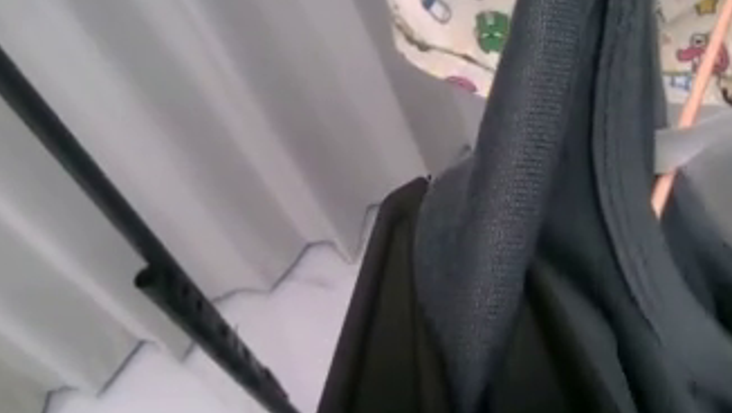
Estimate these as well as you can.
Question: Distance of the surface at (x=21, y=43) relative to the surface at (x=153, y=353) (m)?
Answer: 0.73 m.

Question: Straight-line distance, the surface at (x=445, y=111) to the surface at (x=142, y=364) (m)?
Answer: 0.83 m.

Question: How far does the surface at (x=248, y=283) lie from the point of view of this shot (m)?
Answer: 1.58 m.

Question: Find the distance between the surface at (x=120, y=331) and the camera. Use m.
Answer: 1.52 m.

